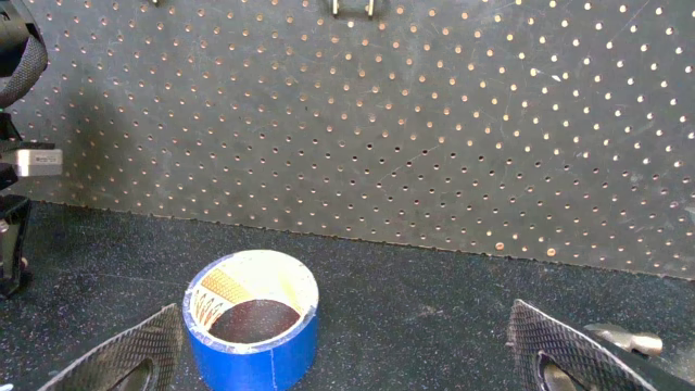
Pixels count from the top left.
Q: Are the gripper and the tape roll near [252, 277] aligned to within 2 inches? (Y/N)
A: N
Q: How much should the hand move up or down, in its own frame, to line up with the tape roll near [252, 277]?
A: 4.6 inches down
